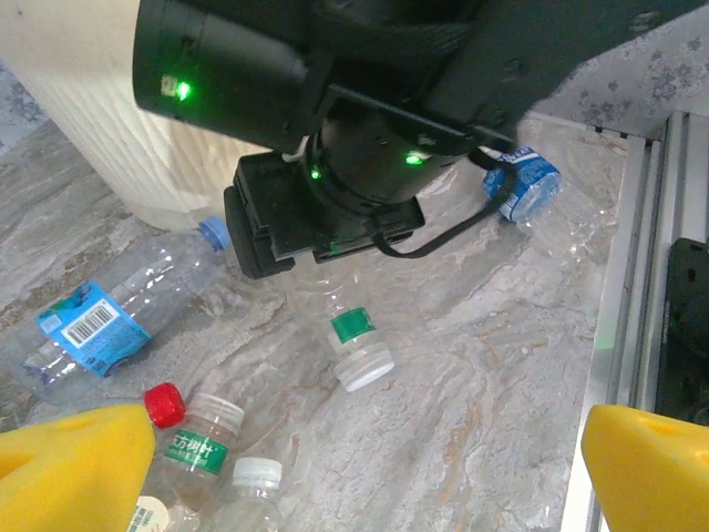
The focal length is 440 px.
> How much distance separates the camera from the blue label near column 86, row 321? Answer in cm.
32.8 centimetres
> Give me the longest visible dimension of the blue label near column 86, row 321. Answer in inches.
2.6 inches
